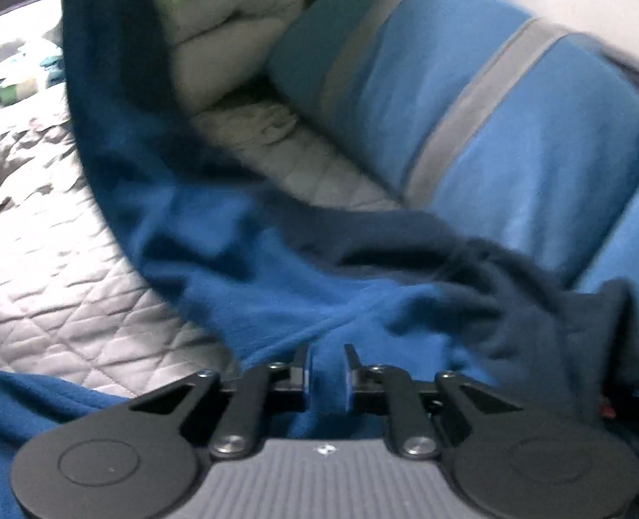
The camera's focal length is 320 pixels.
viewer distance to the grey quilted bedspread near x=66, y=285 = 0.19 m
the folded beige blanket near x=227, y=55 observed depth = 0.46 m
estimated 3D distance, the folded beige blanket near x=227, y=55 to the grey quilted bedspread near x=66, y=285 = 0.46 m
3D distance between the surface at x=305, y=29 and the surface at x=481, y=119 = 0.34 m
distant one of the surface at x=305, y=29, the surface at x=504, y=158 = The surface at x=305, y=29
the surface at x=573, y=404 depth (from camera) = 0.16 m
